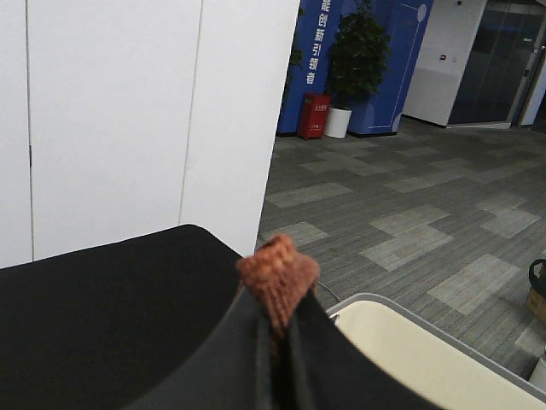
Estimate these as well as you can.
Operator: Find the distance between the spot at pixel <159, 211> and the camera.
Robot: Roughly 124 centimetres
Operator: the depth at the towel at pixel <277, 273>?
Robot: Roughly 9 centimetres
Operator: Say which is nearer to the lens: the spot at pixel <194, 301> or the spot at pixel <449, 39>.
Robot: The spot at pixel <194, 301>
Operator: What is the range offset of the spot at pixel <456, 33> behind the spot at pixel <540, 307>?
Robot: Roughly 419 centimetres
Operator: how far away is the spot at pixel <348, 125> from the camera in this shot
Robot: Roughly 596 centimetres
